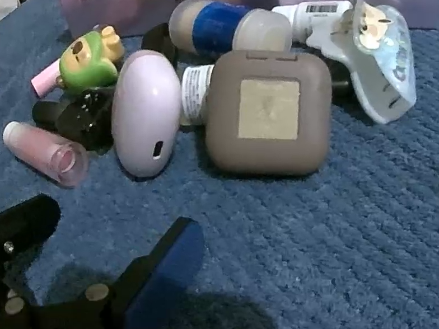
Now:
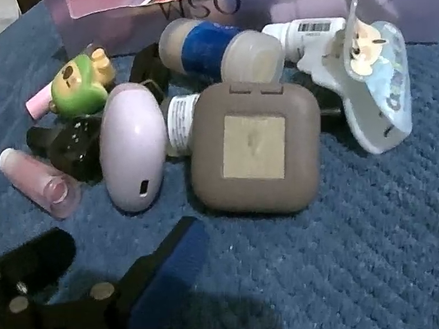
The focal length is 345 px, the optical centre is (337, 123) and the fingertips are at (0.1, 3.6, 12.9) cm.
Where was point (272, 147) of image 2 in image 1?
[285, 111]
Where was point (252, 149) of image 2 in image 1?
[266, 112]
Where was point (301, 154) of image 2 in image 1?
[313, 118]
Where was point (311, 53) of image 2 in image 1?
[318, 32]
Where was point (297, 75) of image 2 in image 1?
[307, 51]
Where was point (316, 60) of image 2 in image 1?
[325, 37]
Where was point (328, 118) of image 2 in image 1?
[336, 90]
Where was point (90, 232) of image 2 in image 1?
[98, 200]
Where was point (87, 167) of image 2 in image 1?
[96, 137]
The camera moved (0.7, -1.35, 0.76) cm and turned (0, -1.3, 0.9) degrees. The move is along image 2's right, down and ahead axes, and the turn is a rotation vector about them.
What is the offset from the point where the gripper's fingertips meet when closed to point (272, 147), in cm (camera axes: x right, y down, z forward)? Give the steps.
In image 1: (285, 111)
Lens distortion: small
With the camera's turn undone = (285, 111) rotated by (0, 1.3, -0.9) degrees = (293, 112)
Disparity in y = 112 - 147 = -35 px
Pixels from centre = 112 - 123 = -11 px
Depth = (focal length * move down - pixels from centre * move ahead) / disparity = (345 * (-1.35) - (-11) * 0.76) / (-35) = (-465.75 - (-8.36)) / (-35) = -457.39 / (-35) = 13.1 cm
Right of the camera = (x - centre x) * depth / focal length = (272 - 337) * 13.1 / 345 = -2.5 cm
Down from the camera = (y - centre y) * depth / focal length = (147 - 123) * 13.1 / 345 = 0.9 cm
Offset = (right, down, depth) - fingertips = (-2.5, 0.9, 13.1) - (0.1, 3.6, 12.9) = (-2.6, -2.7, 0.2) cm
Would closing now pinch that exact spot? no
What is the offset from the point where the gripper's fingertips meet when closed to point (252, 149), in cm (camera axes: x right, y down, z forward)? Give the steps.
In image 1: (266, 112)
Lens distortion: small
With the camera's turn undone = (266, 112) rotated by (0, 1.3, -0.9) degrees = (274, 113)
Disparity in y = 113 - 149 = -36 px
Pixels from centre = 113 - 123 = -10 px
Depth = (focal length * move down - pixels from centre * move ahead) / disparity = (345 * (-1.35) - (-10) * 0.76) / (-36) = (-465.75 - (-7.6)) / (-36) = -458.15 / (-36) = 12.7 cm
Right of the camera = (x - centre x) * depth / focal length = (252 - 337) * 12.7 / 345 = -3.1 cm
Down from the camera = (y - centre y) * depth / focal length = (149 - 123) * 12.7 / 345 = 1.0 cm
Offset = (right, down, depth) - fingertips = (-3.1, 1.0, 12.7) - (0.1, 3.6, 12.9) = (-3.2, -2.6, -0.2) cm
Would closing now pinch that exact spot? no
